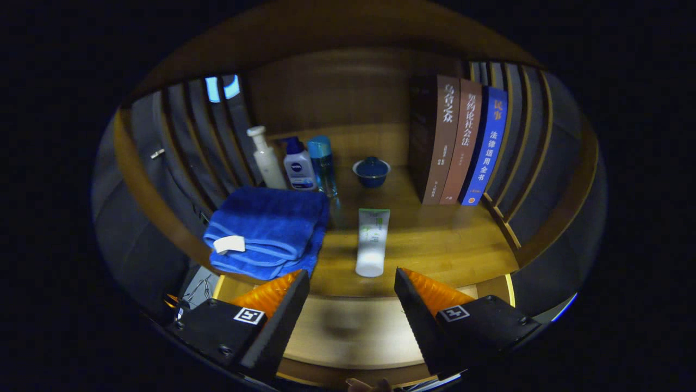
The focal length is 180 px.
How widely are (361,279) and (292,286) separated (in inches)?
5.14

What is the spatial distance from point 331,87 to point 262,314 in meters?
0.430

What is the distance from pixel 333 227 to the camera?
292mm

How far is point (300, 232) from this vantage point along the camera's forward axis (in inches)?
8.59

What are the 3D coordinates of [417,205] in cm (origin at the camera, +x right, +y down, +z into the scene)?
(12.3, 0.5, 31.4)

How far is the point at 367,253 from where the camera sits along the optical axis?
0.213 m

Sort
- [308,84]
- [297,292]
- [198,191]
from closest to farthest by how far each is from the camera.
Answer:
1. [297,292]
2. [198,191]
3. [308,84]

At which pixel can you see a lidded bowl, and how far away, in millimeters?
[371, 171], 332 millimeters

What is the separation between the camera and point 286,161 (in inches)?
13.13

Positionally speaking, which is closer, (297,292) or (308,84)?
(297,292)

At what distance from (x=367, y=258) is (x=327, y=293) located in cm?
7.7

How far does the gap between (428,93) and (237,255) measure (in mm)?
387

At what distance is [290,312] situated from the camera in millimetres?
81

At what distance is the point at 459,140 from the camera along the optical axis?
8.51 inches

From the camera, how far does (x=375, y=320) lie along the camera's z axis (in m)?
0.178

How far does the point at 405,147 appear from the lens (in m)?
0.400

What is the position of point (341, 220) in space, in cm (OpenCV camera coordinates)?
(-1.7, 3.4, 30.2)
